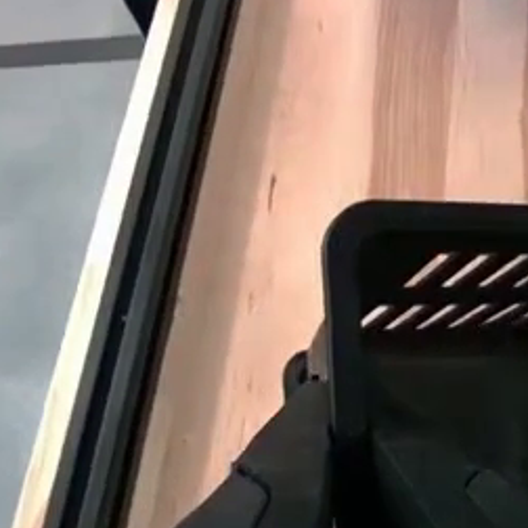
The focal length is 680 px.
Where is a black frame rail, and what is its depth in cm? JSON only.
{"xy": [107, 420], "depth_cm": 22.5}
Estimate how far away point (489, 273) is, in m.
0.128
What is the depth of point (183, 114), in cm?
26.8
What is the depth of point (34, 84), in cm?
155.5
